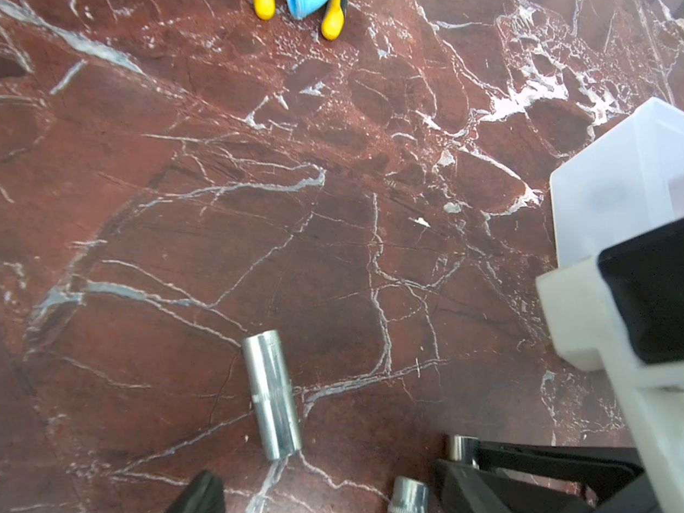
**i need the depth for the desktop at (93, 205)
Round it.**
~0.15 metres

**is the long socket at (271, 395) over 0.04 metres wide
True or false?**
False

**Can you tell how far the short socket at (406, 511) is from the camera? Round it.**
~0.16 metres

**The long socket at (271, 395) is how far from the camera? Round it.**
~0.15 metres

